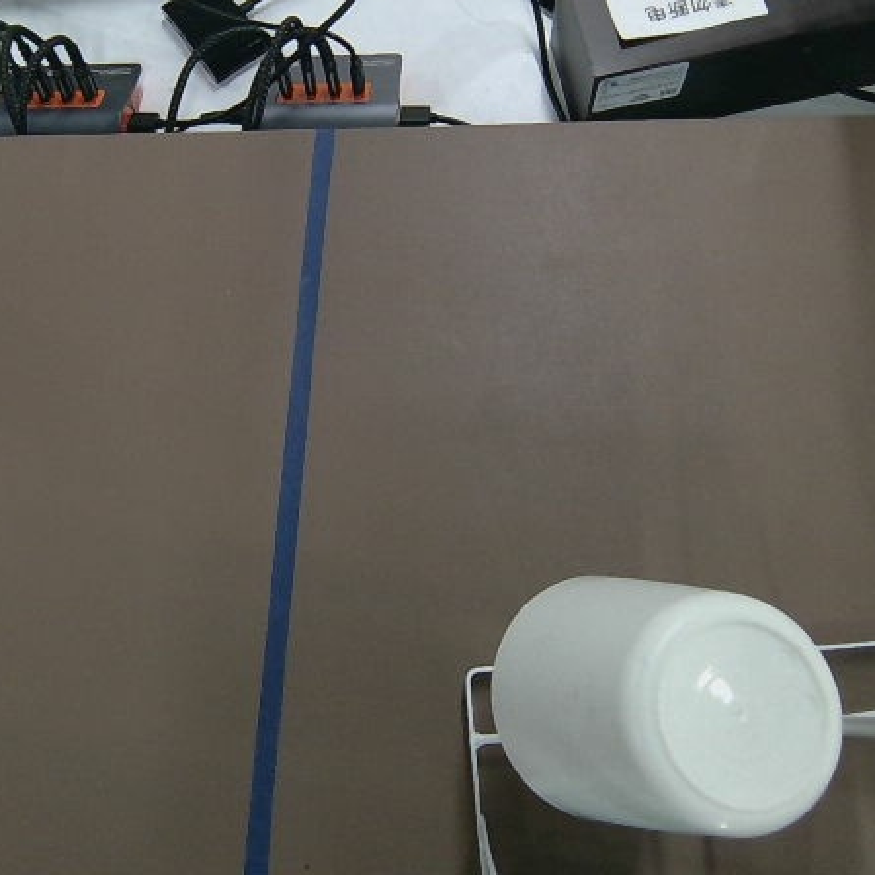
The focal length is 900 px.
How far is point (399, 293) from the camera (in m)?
0.432
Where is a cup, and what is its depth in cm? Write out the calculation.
Location: (657, 704)
Edges: (492, 682), (840, 732)
Size in the image = √((840 − 492)² + (732 − 682)²) = 352 px
Physical size ≈ 9.0 cm
Depth = focal length × physical size ÷ size in the image = 900 × 9.0 ÷ 352 = 23.0 cm
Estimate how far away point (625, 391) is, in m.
0.404
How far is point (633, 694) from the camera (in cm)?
21.7
